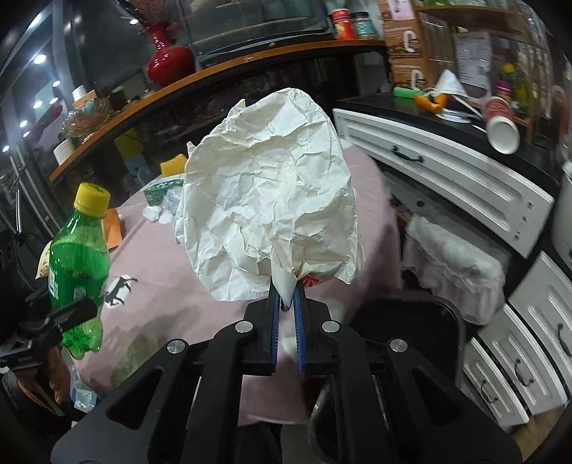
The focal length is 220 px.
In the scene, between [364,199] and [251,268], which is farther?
[364,199]

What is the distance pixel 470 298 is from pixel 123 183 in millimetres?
1616

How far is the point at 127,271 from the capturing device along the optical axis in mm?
305

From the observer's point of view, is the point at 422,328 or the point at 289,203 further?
the point at 422,328

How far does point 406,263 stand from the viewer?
0.646 metres

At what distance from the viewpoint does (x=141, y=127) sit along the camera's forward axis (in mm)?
1212

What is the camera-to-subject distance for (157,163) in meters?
1.301

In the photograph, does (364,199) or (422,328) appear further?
(422,328)

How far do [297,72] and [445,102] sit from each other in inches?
55.71

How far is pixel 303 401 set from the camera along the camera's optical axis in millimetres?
150

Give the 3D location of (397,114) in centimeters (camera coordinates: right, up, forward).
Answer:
(30.1, 32.0, 48.4)

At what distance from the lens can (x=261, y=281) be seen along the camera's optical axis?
0.113 m

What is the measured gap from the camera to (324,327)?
0.078 m

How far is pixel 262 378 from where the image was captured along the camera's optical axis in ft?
0.500

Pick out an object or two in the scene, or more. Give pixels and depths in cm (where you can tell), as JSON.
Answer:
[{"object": "red vase", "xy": [168, 57]}, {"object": "curved wooden shelf", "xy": [222, 68], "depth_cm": 55.3}]

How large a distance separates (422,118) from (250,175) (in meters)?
0.520

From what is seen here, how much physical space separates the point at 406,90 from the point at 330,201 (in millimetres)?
807

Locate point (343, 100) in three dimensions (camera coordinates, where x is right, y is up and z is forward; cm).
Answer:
(20.9, 48.6, 69.9)
